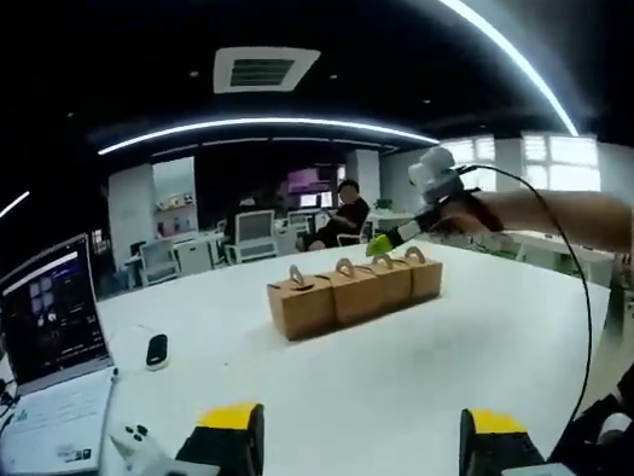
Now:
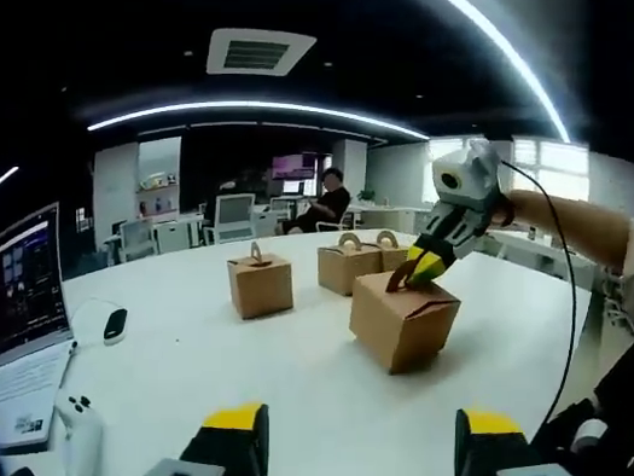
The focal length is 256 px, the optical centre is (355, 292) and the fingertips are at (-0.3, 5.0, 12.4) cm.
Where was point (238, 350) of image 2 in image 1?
[287, 372]
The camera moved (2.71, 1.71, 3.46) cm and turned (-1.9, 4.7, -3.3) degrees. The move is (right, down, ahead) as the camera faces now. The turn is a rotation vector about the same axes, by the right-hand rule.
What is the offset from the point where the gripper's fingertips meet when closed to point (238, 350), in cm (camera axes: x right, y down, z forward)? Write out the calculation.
Same point in image 1: (287, 372)
Lens distortion: too large to triangulate
Depth by eye ≈ 31.6 cm
Right of the camera ≈ -16.0 cm
Down from the camera ≈ 8.0 cm
Offset = (right, down, depth) - fingertips = (-16.0, 8.0, 31.6) - (-0.3, 5.0, 12.4) = (-15.7, 3.0, 19.2) cm
Would closing now pinch that exact spot? no
